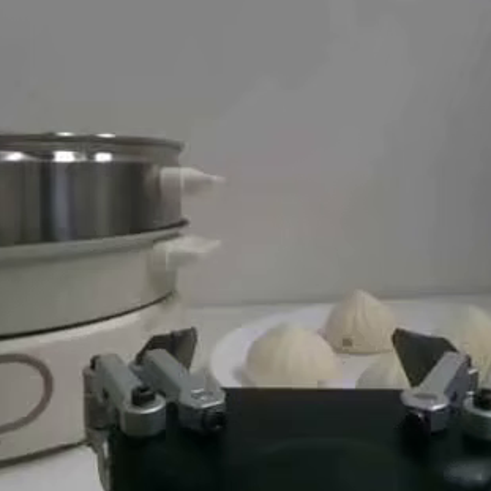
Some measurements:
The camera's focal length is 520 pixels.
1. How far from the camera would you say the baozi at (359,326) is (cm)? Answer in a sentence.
The range from the camera to the baozi at (359,326) is 55.6 cm.
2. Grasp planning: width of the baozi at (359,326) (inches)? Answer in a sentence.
A grasp on the baozi at (359,326) requires a jaw opening of about 3.0 in.
